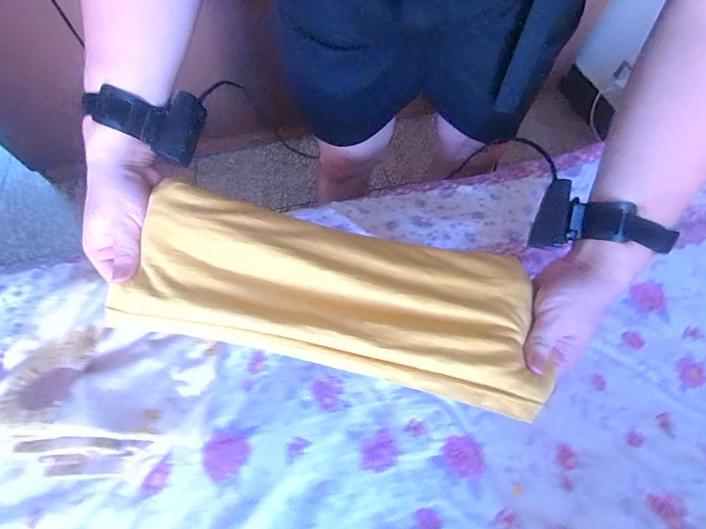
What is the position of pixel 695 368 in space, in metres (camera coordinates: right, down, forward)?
(0.409, 0.125, 0.417)

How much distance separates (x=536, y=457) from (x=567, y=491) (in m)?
0.039

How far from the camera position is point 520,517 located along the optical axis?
33.6 cm

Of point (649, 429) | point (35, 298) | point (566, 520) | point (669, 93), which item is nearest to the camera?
point (669, 93)

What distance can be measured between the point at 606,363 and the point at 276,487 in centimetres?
39.3

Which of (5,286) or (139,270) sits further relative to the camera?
(5,286)

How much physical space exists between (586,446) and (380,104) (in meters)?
0.545

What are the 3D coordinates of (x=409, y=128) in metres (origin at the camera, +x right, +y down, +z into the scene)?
(0.108, -0.259, 0.667)

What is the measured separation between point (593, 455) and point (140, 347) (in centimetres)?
49.0

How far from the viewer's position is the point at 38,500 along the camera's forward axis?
1.144 feet

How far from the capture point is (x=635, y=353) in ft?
1.370

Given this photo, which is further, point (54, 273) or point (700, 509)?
point (54, 273)

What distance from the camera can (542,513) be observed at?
1.113 ft

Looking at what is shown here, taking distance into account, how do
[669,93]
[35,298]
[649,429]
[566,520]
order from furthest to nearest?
[35,298], [649,429], [566,520], [669,93]

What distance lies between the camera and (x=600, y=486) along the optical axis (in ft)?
1.145

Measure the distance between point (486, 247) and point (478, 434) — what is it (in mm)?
241

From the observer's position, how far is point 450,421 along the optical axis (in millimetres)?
380

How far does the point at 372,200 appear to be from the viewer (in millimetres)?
542

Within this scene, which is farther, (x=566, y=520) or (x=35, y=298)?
(x=35, y=298)

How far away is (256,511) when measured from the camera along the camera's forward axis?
332 mm

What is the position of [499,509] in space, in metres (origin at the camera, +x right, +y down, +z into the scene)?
(0.142, 0.239, 0.340)

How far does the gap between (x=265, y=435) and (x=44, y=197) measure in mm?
1607

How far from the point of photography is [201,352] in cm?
37.6
